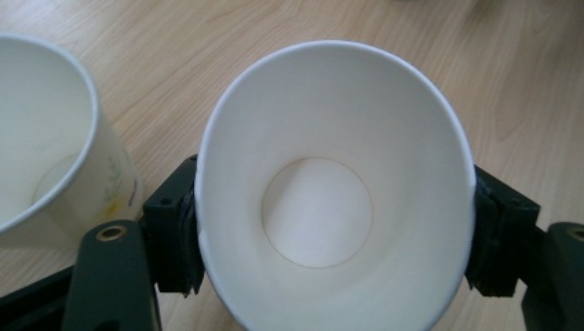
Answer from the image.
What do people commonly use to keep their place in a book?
A bookmark
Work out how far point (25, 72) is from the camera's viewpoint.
11.2 cm.
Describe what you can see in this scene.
A white cup, seen from above, sits between two black gripper fingers. Another white cup with a printed pattern on its side is at the left edge. Both are over a light wood-grain surface.
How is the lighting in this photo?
Rather dim, with soft shadows
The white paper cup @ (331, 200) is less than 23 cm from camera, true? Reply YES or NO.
YES.
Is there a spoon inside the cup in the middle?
No, the cup in the middle is empty.
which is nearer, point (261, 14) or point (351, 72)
Point (351, 72).
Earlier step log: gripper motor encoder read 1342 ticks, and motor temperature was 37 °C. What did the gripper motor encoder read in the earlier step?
The gripper motor encoder read 1342 ticks.
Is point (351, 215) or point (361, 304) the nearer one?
Point (361, 304).
